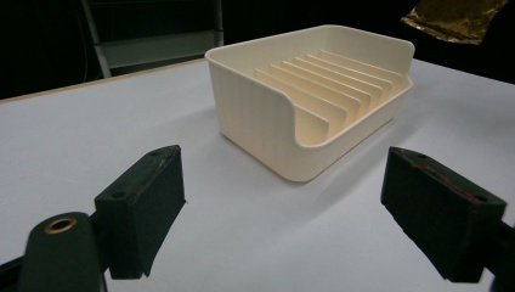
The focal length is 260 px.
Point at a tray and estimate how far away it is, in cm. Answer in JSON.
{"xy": [267, 114], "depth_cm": 22.2}
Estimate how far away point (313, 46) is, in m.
0.373
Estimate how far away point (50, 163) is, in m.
0.258
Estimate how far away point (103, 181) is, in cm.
24.2
